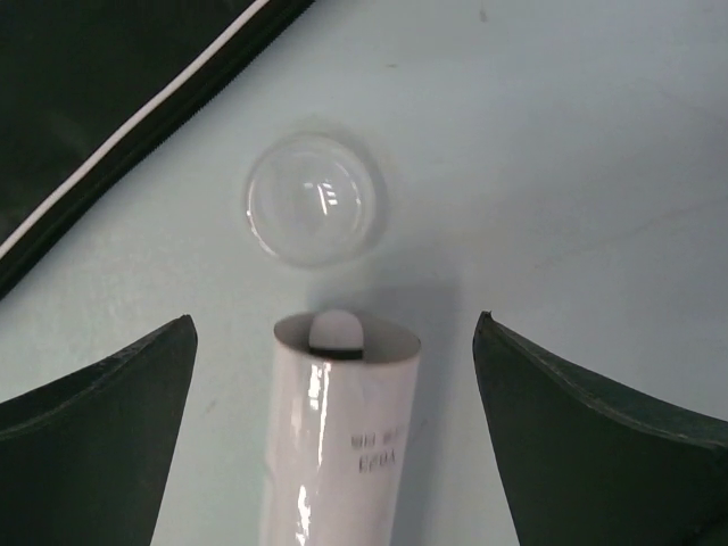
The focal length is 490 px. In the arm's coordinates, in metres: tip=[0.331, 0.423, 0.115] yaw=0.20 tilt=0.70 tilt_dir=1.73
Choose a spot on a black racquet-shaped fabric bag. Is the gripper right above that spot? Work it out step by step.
Black racquet-shaped fabric bag: at (21, 96)
Spot straight below the gripper: (327, 270)
Gap right in the image ≈ -0.126 m
Gap up in the image ≈ 0.078 m
Image right, in the arm's axes = (cos(yaw), sin(yaw)) = (cos(0.20), sin(0.20)) = (0.980, 0.199)
Image up, in the arm's axes = (-sin(yaw), cos(yaw)) = (-0.199, 0.980)
Move = gap right × image right + gap up × image up = -0.126 × (0.980, 0.199) + 0.078 × (-0.199, 0.980) = (-0.139, 0.051) m
Goal = tip + move = (0.331, 0.423) + (-0.139, 0.051) = (0.192, 0.474) m
Length of the move = √((-0.139)² + 0.051²) = 0.148 m
Lined up (within 0.02 m)? 0.148 ≥ 0.02, so no
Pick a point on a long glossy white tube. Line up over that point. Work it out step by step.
Long glossy white tube: at (339, 398)
Spot straight below the gripper: (327, 270)
Gap right in the image ≈ 0.003 m
Gap up in the image ≈ -0.038 m
Image right, in the arm's axes = (cos(yaw), sin(yaw)) = (cos(0.20), sin(0.20)) = (0.980, 0.199)
Image up, in the arm's axes = (-sin(yaw), cos(yaw)) = (-0.199, 0.980)
Move = gap right × image right + gap up × image up = 0.003 × (0.980, 0.199) + (-0.038) × (-0.199, 0.980) = (0.011, -0.037) m
Goal = tip + move = (0.331, 0.423) + (0.011, -0.037) = (0.342, 0.386) m
Length of the move = √(0.011² + (-0.037)²) = 0.039 m
Lined up to begin with (within 0.02 m)? 0.039 ≥ 0.02, so no
